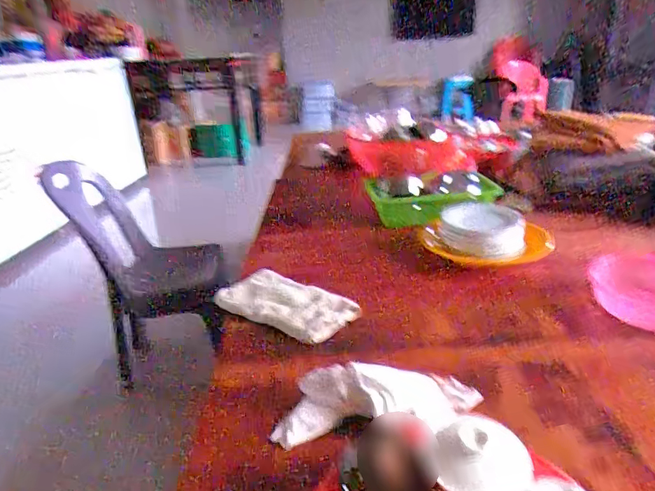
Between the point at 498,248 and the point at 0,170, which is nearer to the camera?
the point at 498,248

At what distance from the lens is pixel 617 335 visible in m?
0.634

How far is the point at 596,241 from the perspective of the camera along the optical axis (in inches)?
38.40

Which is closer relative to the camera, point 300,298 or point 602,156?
point 300,298

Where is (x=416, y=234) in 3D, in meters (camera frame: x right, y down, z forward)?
(0.178, -0.022, 0.900)

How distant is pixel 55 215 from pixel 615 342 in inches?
94.80

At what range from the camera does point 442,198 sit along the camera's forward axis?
1040mm

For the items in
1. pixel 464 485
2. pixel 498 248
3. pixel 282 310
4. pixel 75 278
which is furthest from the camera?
pixel 75 278

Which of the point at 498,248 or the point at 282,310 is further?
the point at 498,248

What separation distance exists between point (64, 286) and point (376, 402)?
168.4cm

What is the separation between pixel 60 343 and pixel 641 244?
6.015ft

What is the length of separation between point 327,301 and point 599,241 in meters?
0.639

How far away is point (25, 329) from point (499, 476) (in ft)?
5.825

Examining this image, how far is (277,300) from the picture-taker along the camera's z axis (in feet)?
2.554

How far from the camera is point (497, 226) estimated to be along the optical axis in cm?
85.2

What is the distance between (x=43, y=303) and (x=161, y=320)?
30.73 inches

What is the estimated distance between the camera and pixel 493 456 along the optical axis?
0.377 metres

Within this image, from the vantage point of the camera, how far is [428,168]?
4.346 feet

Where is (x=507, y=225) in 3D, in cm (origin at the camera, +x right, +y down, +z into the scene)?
(33.7, -3.7, 84.5)

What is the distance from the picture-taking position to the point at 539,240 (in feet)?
2.720

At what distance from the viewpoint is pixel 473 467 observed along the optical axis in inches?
14.85

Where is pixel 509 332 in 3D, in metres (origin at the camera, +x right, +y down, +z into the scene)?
(0.266, 0.128, 0.658)

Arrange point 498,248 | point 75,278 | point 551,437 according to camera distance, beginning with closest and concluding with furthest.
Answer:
1. point 551,437
2. point 498,248
3. point 75,278
